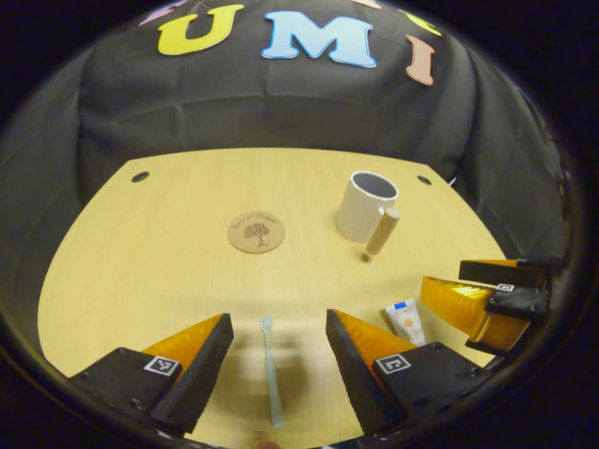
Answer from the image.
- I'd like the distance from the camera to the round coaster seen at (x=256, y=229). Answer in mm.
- Roughly 335 millimeters from the viewpoint.
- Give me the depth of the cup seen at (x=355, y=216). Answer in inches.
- Somewhere near 11.8 inches.
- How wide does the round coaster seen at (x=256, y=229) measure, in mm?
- I'd put it at 95 millimeters.
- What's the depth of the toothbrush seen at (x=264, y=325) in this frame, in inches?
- Around 8.8 inches.
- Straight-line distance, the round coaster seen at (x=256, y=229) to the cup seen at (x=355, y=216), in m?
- About 0.166 meters.
